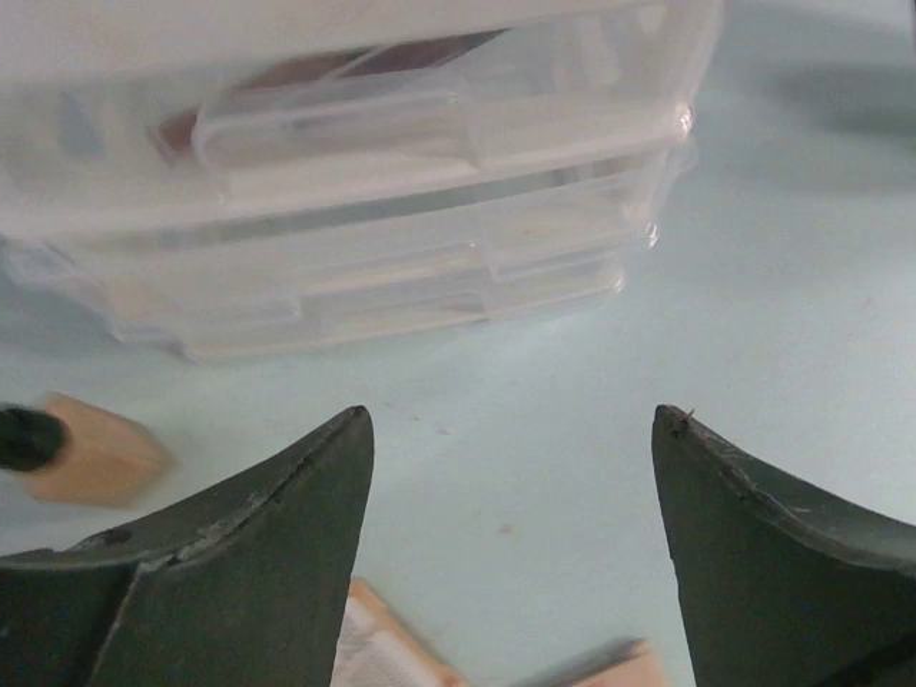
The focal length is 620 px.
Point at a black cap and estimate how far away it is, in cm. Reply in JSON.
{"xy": [12, 437], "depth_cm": 21.5}
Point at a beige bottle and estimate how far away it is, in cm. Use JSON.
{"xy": [88, 458], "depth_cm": 24.2}
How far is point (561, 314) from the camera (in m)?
0.34
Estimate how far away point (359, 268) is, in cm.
26.0
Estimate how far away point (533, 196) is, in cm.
23.9
